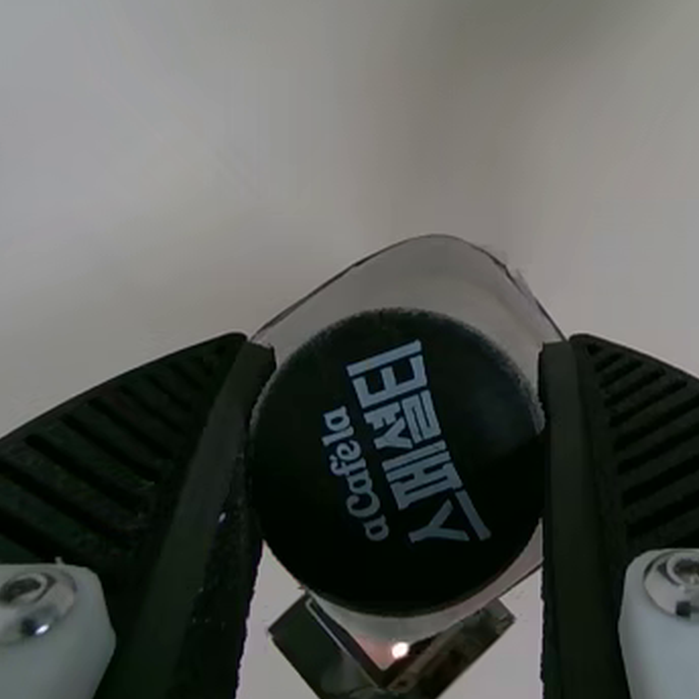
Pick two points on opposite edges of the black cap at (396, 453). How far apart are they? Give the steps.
True size ≈ 4.1 cm
Edges: (396, 309), (396, 614)
Size in the image = 614 - 309 = 305 px
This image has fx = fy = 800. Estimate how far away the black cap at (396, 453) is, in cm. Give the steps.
Depth = focal length · true size / size in the image = 800 · 4.1 / 305 = 10.8 cm
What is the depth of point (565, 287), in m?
0.318
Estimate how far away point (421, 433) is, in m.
0.104
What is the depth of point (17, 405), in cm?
30.0
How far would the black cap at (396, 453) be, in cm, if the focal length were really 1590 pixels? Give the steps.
Depth = focal length · true size / size in the image = 1590 · 4.1 / 305 = 21.4 cm
